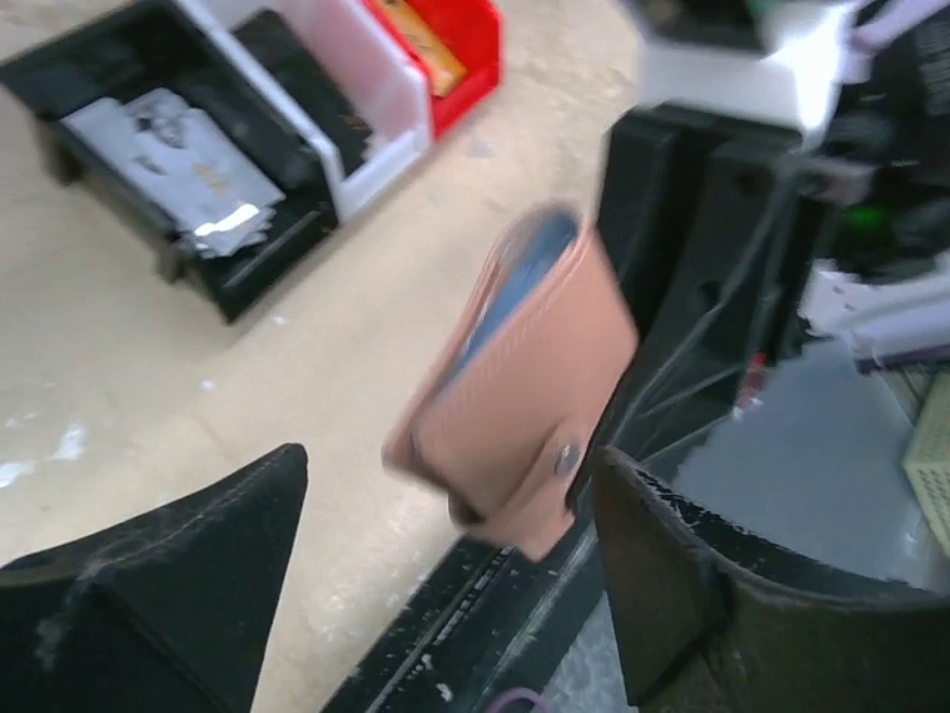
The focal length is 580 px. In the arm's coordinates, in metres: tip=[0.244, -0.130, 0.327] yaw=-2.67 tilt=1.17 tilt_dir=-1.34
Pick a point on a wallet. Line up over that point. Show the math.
Wallet: pixel (496, 427)
Spot straight below the gripper: (450, 458)
Gap right in the picture ≈ 0.007 m
Gap up in the picture ≈ 0.008 m
Picture right, in the arm's axes = (cos(yaw), sin(yaw)) = (cos(-2.67), sin(-2.67)) = (-0.891, -0.454)
Picture up, in the arm's axes = (-sin(yaw), cos(yaw)) = (0.454, -0.891)
Move = gap right × picture right + gap up × picture up = 0.007 × (-0.891, -0.454) + 0.008 × (0.454, -0.891) = (-0.003, -0.010) m
New position = tip + move = (0.244, -0.130) + (-0.003, -0.010) = (0.241, -0.140) m
Distance to move = √((-0.003)² + (-0.010)²) = 0.010 m
Lined up to begin with (within 0.02 m)? 0.010 < 0.02, so yes
